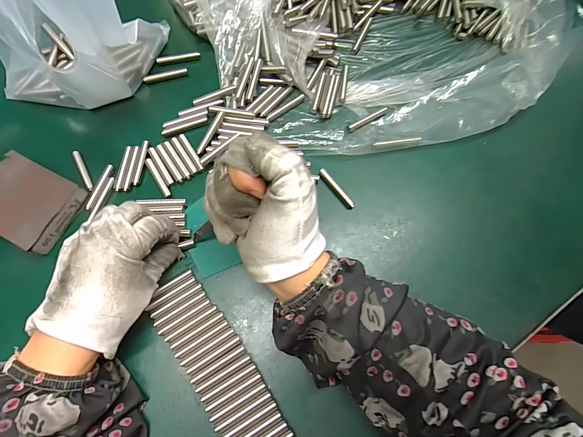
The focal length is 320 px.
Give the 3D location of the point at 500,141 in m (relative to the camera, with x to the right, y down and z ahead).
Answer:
(0.216, -0.079, 0.331)

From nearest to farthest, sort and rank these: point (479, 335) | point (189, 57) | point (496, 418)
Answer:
1. point (496, 418)
2. point (479, 335)
3. point (189, 57)

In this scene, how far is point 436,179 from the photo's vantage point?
32.0 centimetres

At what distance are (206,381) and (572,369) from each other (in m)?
1.32

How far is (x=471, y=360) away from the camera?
0.19 m

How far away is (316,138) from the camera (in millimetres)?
329

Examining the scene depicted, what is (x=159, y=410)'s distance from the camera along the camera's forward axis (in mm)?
255

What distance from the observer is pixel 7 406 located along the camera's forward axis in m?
0.19

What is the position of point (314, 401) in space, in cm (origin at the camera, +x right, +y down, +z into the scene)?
(1.9, 14.6, 25.6)

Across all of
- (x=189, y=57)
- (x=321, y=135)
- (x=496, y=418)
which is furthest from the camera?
(x=189, y=57)

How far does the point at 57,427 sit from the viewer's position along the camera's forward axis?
195mm

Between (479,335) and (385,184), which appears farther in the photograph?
(385,184)

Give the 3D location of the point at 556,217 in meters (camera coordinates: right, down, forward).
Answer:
(0.256, -0.001, 0.311)

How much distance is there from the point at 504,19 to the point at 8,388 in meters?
0.56

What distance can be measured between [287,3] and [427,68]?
0.574 feet

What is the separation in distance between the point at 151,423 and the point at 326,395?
139 mm

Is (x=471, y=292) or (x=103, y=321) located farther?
(x=471, y=292)

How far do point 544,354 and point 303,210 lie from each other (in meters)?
1.25

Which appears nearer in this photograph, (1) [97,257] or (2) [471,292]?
(1) [97,257]

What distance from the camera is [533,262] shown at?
29.6 cm

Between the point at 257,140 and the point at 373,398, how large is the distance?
0.626 ft

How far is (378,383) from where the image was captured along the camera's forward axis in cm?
20.6

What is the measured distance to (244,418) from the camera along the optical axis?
248 mm
